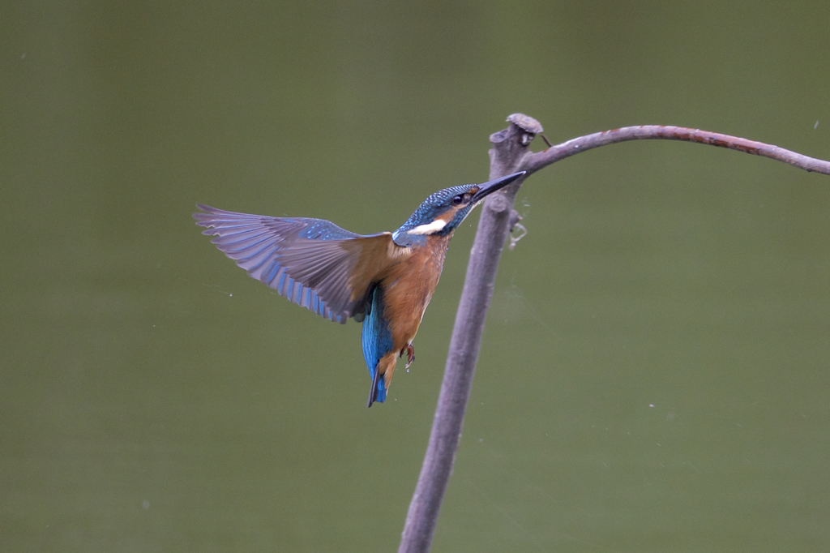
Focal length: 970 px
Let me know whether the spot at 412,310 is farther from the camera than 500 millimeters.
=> no
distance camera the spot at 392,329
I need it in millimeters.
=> 342
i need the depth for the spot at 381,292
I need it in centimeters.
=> 34.1
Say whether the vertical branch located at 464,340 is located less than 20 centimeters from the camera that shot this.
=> no
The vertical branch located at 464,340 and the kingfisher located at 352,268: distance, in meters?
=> 0.067
